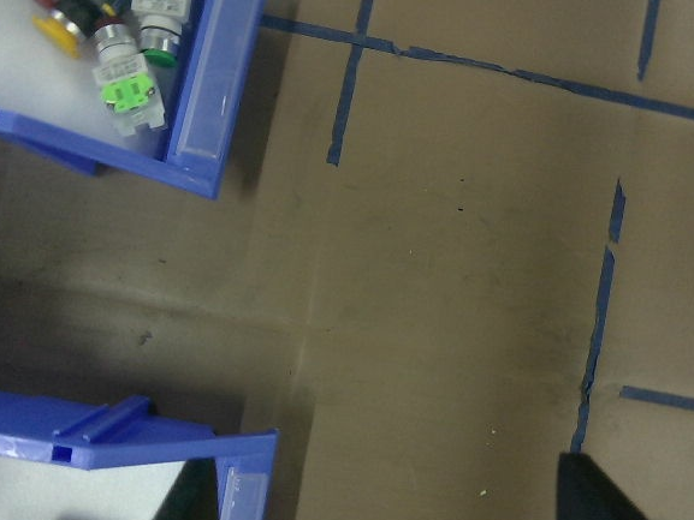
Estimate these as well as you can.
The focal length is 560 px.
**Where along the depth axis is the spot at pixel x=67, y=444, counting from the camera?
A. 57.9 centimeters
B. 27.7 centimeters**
B. 27.7 centimeters

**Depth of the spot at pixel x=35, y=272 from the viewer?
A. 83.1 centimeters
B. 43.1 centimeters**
B. 43.1 centimeters

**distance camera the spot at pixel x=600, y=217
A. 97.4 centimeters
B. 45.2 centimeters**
B. 45.2 centimeters

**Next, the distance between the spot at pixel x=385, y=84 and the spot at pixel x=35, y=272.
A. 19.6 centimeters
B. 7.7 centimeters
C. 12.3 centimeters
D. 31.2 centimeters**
D. 31.2 centimeters

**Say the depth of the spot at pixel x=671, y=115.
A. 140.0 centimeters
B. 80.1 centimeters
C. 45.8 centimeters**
C. 45.8 centimeters

